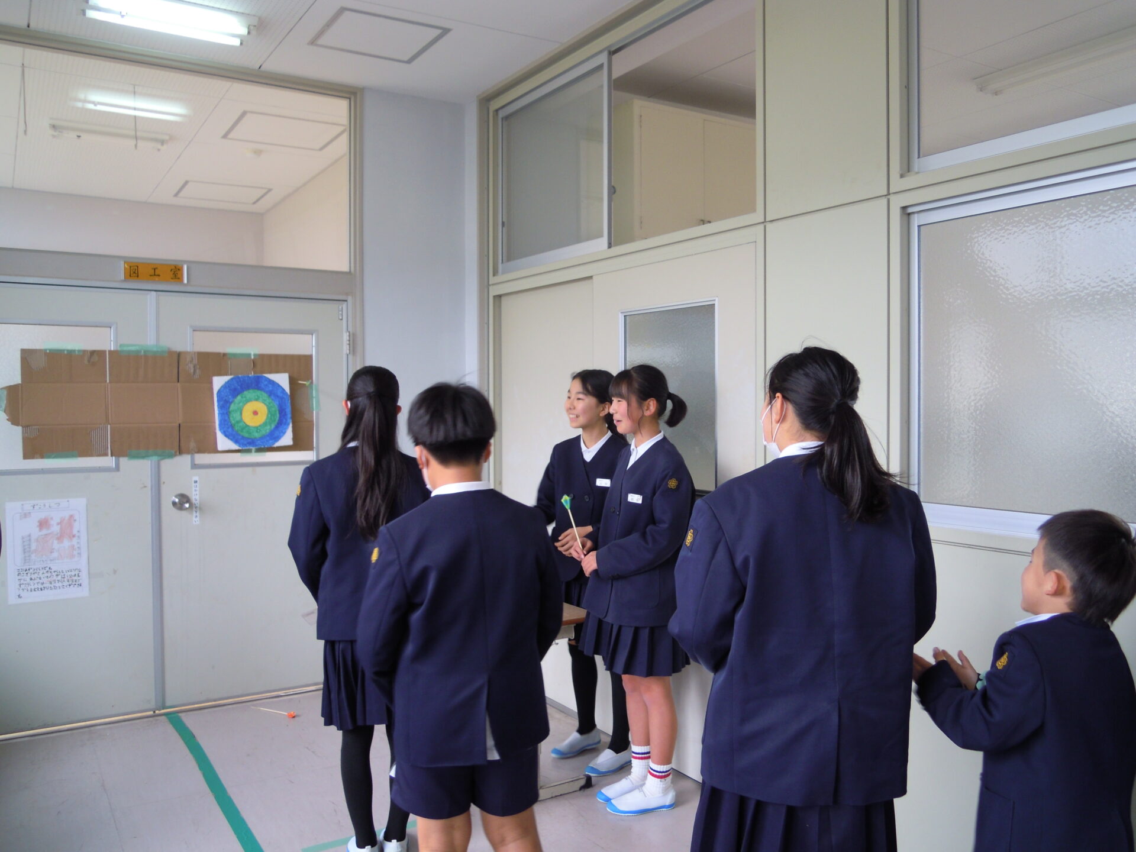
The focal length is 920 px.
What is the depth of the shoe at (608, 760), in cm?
350.7
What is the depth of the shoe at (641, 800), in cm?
314.9
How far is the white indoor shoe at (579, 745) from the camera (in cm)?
368.0
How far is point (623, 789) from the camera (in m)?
3.207
